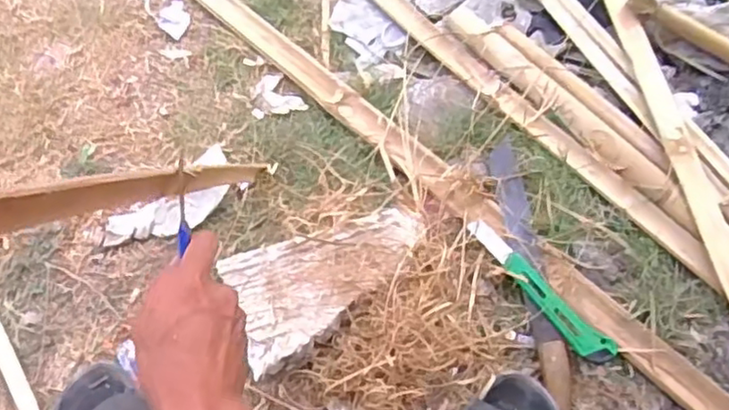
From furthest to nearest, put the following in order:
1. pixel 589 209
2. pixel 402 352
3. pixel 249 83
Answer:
pixel 249 83
pixel 589 209
pixel 402 352

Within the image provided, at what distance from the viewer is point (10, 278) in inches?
30.31

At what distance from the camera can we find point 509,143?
0.786 metres

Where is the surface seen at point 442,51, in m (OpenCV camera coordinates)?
(0.100, -0.198, 0.851)

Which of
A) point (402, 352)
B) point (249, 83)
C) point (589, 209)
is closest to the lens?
point (402, 352)

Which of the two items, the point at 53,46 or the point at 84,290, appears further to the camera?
the point at 53,46

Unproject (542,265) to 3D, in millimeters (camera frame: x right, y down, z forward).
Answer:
(193, 66, 718)

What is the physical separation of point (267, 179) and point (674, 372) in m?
0.489

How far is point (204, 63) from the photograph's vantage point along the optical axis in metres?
0.874

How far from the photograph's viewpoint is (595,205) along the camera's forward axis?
2.489 ft

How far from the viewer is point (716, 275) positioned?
2.329 ft

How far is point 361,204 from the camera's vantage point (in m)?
0.744

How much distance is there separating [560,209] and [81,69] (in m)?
0.641

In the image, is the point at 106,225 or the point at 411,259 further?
the point at 106,225

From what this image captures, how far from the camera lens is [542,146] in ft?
2.476

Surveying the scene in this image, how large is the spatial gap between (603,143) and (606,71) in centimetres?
10.5

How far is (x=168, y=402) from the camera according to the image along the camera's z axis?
0.385 m

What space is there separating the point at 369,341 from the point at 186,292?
0.958 feet

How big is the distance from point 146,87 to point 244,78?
0.133 metres

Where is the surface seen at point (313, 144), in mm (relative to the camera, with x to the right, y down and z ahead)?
(-63, -75, 810)

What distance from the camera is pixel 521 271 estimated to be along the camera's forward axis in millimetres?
708

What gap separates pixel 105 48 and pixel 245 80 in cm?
20.4

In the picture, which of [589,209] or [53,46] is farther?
[53,46]
